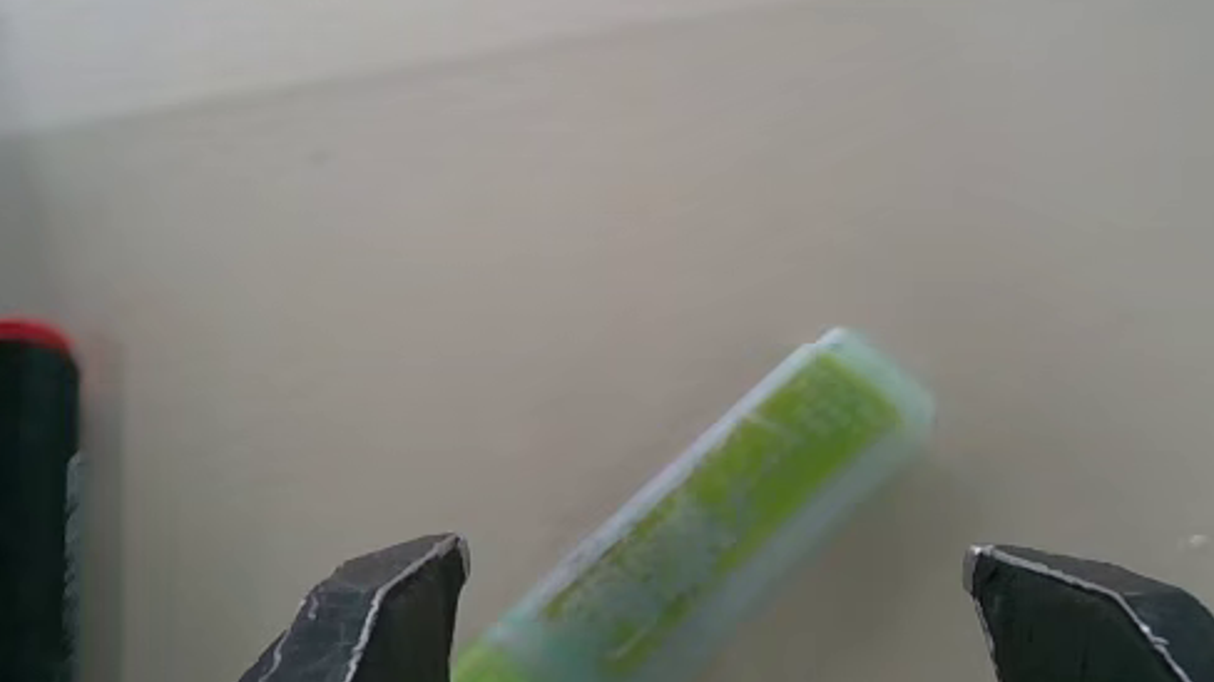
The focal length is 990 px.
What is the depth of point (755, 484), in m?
0.14
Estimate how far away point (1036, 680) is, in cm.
9.0
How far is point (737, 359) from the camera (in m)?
0.16
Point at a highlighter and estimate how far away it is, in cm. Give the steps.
Location: (670, 601)
Opposite edges: (569, 555), (691, 676)
Size in pixels = sqrt((691 - 569)^2 + (676 - 555)^2) = 172 px
Real size: about 2.4 cm
Depth = focal length * real size / size in pixels = 990 * 2.4 / 172 = 13.8 cm
